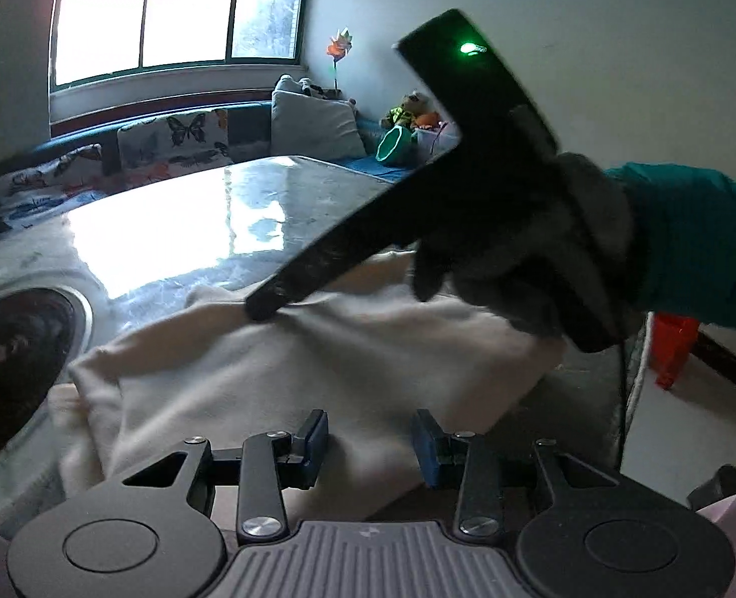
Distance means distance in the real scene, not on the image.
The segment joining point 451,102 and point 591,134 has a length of 1.9 m.
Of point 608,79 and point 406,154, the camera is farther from point 406,154.
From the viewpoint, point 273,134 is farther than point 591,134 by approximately 0.5 m.
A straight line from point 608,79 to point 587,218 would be 1.9 m long.
